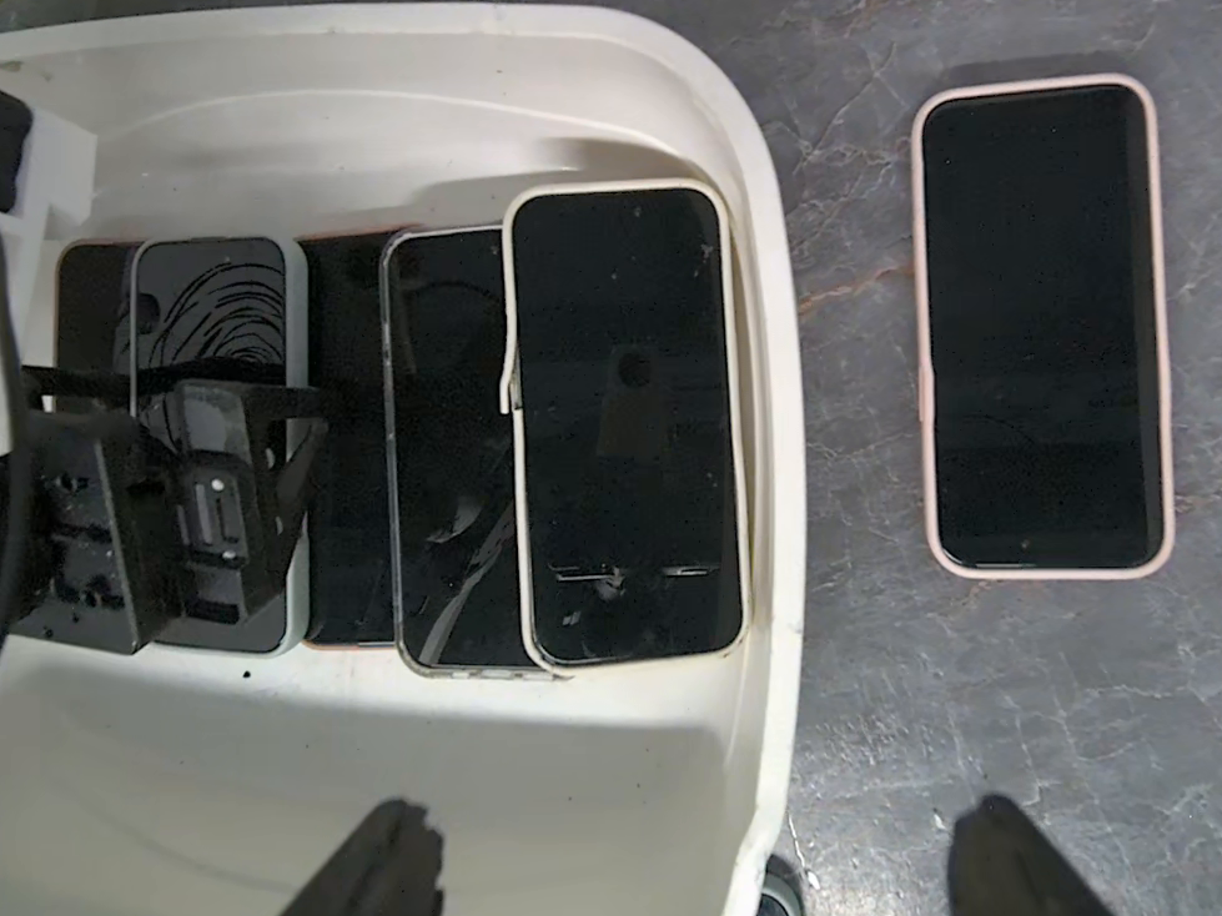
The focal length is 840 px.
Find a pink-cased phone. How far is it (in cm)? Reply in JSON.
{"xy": [1041, 322], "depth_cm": 27.7}
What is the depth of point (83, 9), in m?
0.367
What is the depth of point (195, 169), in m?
0.349
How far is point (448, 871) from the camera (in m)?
0.293
